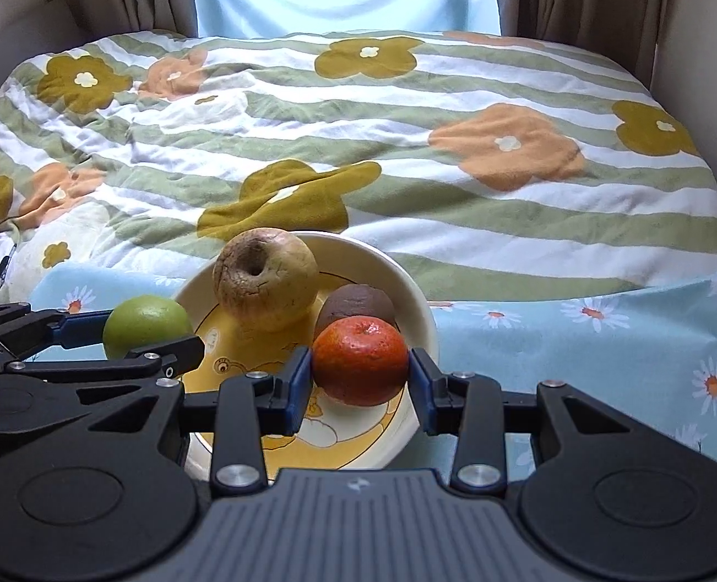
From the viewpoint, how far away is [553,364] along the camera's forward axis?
0.868ft

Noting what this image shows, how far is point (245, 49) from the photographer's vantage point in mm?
988

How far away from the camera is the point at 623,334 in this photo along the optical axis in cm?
26.9

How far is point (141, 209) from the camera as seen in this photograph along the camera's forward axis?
0.694 metres

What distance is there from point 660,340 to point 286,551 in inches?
12.88

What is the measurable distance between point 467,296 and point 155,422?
47.9cm

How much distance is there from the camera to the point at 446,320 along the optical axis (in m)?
0.299

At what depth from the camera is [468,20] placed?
3.856 ft

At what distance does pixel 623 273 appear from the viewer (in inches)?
19.06

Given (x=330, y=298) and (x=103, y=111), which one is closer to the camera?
(x=330, y=298)

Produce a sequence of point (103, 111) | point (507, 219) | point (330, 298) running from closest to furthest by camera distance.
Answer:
1. point (330, 298)
2. point (507, 219)
3. point (103, 111)

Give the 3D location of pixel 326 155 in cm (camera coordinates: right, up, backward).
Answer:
(-5.7, 24.5, -71.5)

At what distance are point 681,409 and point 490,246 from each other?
1.213ft

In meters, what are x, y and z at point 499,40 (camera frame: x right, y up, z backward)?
(0.398, 0.688, -0.939)

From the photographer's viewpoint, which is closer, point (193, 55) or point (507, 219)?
point (507, 219)

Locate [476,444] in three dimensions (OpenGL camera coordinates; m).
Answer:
(0.021, -0.028, -0.069)

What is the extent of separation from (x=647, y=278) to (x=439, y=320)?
1.262 ft

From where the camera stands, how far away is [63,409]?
0.102 metres

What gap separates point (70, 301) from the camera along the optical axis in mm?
341

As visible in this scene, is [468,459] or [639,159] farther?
[639,159]

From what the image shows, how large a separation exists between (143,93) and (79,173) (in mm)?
337

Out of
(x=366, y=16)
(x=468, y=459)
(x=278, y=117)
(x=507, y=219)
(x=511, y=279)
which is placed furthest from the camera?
(x=366, y=16)
